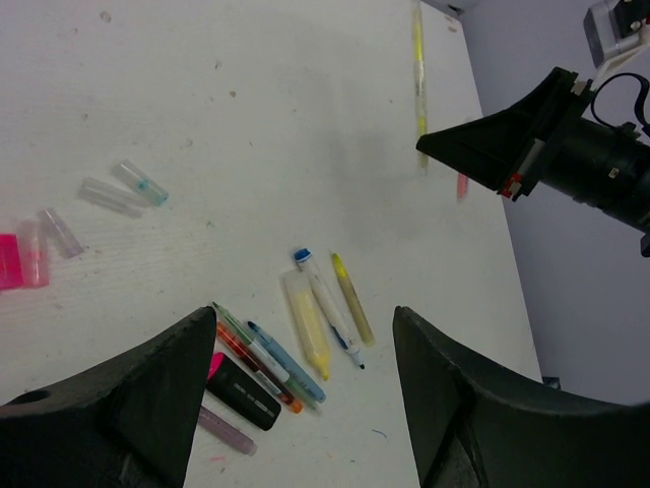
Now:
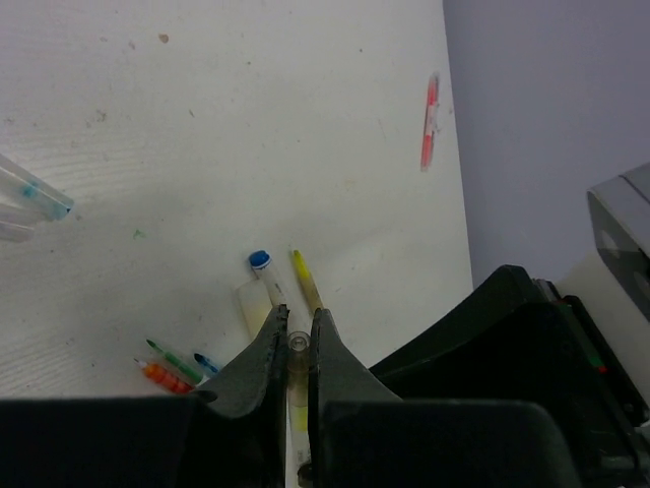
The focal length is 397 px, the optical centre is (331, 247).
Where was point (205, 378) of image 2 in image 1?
[255, 342]
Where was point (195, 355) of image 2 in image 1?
[248, 322]
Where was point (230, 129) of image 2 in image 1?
[279, 155]
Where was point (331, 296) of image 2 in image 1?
[368, 298]
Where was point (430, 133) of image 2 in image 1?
hidden
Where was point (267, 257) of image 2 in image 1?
[308, 253]
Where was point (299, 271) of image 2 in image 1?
[337, 271]
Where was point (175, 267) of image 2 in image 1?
[235, 252]
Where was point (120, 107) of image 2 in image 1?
[201, 136]
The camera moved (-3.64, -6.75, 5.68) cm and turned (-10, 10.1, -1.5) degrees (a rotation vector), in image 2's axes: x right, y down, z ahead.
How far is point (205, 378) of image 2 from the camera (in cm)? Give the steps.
In image 1: (255, 342)
Lens distortion: small
With the camera's turn undone = (255, 342) rotated by (10, -10.1, 1.5) degrees = (180, 271)
Parallax in y = 271 − 378 = -107 px
Pixels from centre = 271 − 247 = 24 px
Depth = (focal length × move down − pixels from centre × move ahead) ÷ parallax = (397 × (-6.75) − 24 × 5.68) ÷ (-107) = (-2679.75 − 136.32) ÷ (-107) = -2816.07 ÷ (-107) = 26.3 cm
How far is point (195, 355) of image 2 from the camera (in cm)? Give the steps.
In image 1: (248, 322)
Lens distortion: small
With the camera's turn undone = (248, 322) rotated by (10, -10.1, 1.5) degrees = (172, 251)
Parallax in y = 251 − 355 = -104 px
Pixels from centre = 251 − 247 = 4 px
Depth = (focal length × move down − pixels from centre × move ahead) ÷ parallax = (397 × (-6.75) − 4 × 5.68) ÷ (-104) = (-2679.75 − 22.72) ÷ (-104) = -2702.47 ÷ (-104) = 26.0 cm
